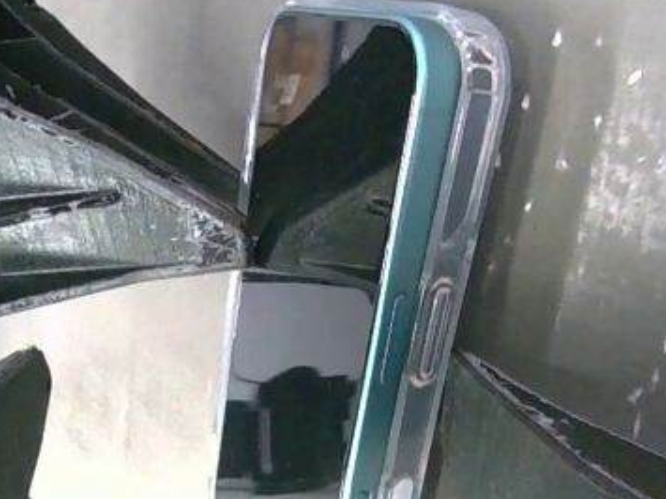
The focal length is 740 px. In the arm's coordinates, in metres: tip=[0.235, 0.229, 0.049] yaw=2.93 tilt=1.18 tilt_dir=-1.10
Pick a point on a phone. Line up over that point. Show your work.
Phone: at (379, 100)
Where the gripper would land: (313, 357)
Gap right in the image: about 0.023 m
Gap up in the image: about 0.052 m
Image right, in the arm's axes = (cos(yaw), sin(yaw)) = (cos(2.93), sin(2.93)) = (-0.978, 0.210)
Image up, in the arm's axes = (-sin(yaw), cos(yaw)) = (-0.210, -0.978)
Move = gap right * image right + gap up * image up = 0.023 * (-0.978, 0.210) + 0.052 * (-0.210, -0.978) = (-0.033, -0.046) m
Target = tip + move = (0.235, 0.229) + (-0.033, -0.046) = (0.202, 0.183) m
Length of the move = sqrt((-0.033)^2 + (-0.046)^2) = 0.057 m
Lined up to begin with (within 0.02 m)? 0.057 >= 0.02, so no
